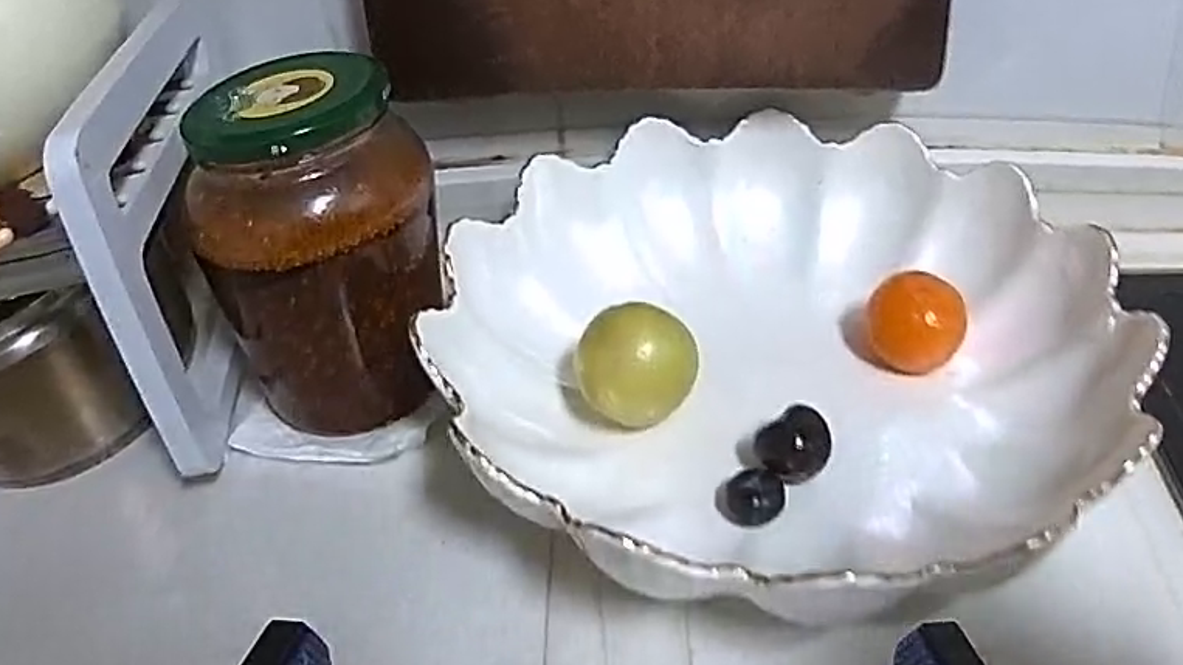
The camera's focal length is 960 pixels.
Along the camera's axes, how far is it from the yellow-green fruit at (634, 365) to the orange fruit at (918, 316) in each of left/right, up/down and forward/back? A rough figure will do. -> Right by 118 millimetres, up by 21 millimetres, forward by 30 millimetres
what move in the camera's directions, left/right, up/down and forward/back, gets the yellow-green fruit at (634, 365) to where the white scalloped bowl at (763, 233) is? A rough figure will do. -> Right by 65 millimetres, up by 67 millimetres, forward by 107 millimetres
With fingers that open to 69 millimetres, is the yellow-green fruit at (634, 365) too wide for the gripper to close around it? Write 1 for yes and 0 for no. -> 0
